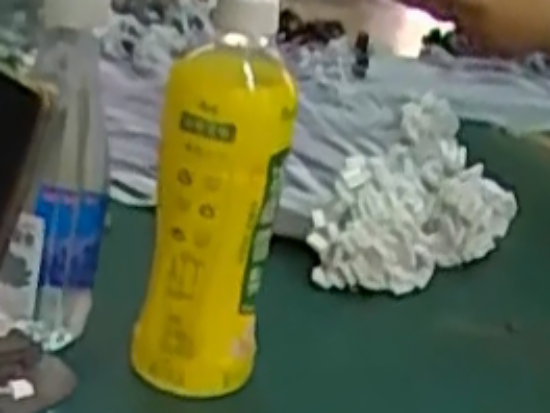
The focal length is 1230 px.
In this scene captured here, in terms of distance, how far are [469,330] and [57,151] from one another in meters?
0.294

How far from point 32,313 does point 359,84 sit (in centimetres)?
55.6

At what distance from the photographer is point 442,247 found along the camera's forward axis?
829 mm

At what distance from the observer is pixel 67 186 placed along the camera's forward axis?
2.107ft

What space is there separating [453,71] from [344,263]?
1.562 ft

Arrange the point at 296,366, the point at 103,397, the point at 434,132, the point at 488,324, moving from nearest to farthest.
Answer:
1. the point at 103,397
2. the point at 296,366
3. the point at 488,324
4. the point at 434,132

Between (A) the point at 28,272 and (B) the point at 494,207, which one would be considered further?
(B) the point at 494,207

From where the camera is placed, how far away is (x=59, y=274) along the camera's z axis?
0.667 metres

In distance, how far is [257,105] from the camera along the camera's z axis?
0.574m

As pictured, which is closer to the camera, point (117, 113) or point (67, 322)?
point (67, 322)

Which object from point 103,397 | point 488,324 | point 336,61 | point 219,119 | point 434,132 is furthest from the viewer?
point 336,61

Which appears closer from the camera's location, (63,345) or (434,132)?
(63,345)

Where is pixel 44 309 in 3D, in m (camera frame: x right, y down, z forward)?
(-0.126, 0.056, 0.669)

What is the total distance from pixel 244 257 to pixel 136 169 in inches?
13.82

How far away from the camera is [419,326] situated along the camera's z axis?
0.769 metres

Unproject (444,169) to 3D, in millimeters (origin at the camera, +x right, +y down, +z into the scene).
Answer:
(114, -24, 823)

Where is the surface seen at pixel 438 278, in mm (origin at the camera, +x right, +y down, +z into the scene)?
(108, 48, 809)

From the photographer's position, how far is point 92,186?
2.149 feet

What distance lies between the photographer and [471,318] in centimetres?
77.9

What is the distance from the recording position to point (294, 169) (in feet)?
2.769

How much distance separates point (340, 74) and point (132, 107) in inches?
8.58

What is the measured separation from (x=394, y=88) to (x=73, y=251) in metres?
0.593

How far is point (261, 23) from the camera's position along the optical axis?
1.927 feet
